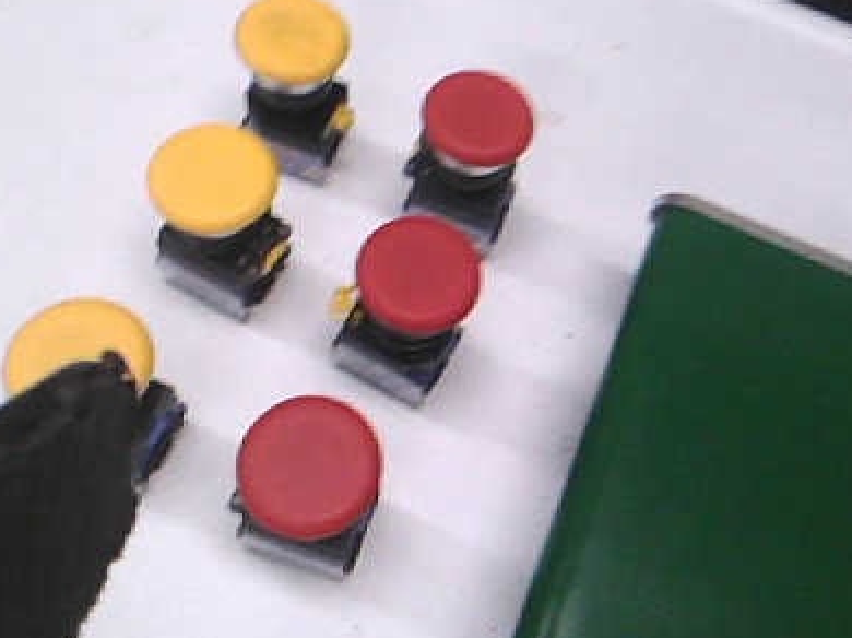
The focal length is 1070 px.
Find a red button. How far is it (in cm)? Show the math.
Pixel: (309, 453)
Endpoints: (237, 468), (381, 468)
Size in pixels = 381 − 237 = 144 px
Actual size ≈ 3.8 cm
Distance = focal length × actual size ÷ size in pixels = 1070 × 3.8 ÷ 144 = 28.2 cm
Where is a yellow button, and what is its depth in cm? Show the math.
Pixel: (213, 178)
Endpoints: (158, 206), (270, 151)
Size in pixels = √((270 − 158)² + (206 − 151)²) = 125 px
Actual size ≈ 3.7 cm
Distance = focal length × actual size ÷ size in pixels = 1070 × 3.7 ÷ 125 = 31.7 cm
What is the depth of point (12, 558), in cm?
7.9
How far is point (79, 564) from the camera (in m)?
0.090
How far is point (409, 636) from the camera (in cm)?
33.5
